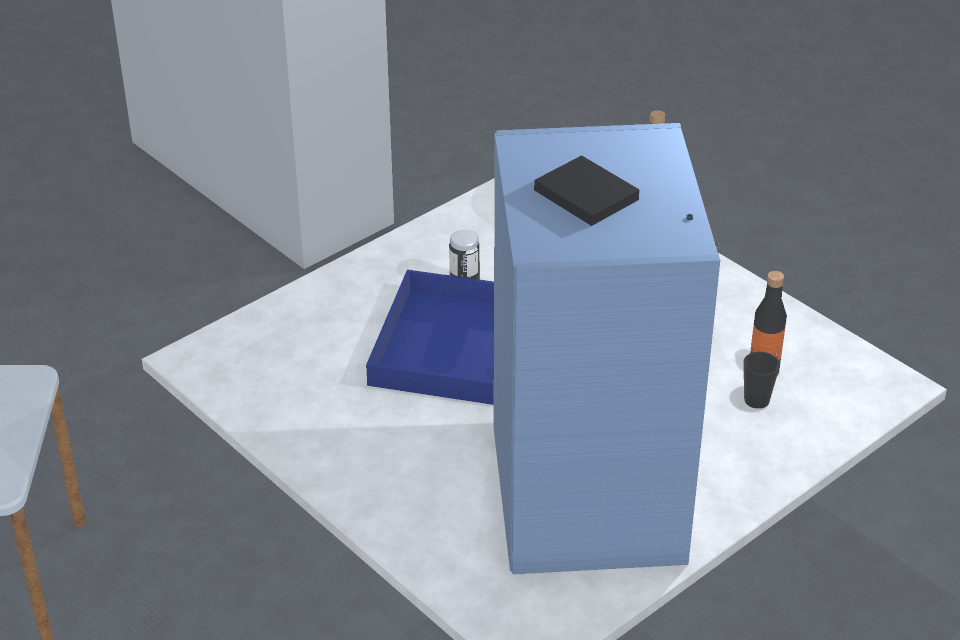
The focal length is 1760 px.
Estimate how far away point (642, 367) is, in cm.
274.1
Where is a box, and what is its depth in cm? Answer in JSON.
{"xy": [586, 190], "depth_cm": 272.4}
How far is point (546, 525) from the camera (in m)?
2.946
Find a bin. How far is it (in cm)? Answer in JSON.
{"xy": [437, 339], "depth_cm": 350.0}
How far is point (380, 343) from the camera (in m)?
3.425
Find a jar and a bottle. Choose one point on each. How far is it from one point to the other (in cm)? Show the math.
Jar: at (464, 254), depth ≈ 354.4 cm
Bottle: at (770, 319), depth ≈ 331.7 cm
Offset across the image ≈ 59.2 cm
Depth offset = 354.4 − 331.7 = 22.7 cm
Distance = √(offset across the image² + depth offset²) = √(59.2² + 22.7²) = 63.4 cm
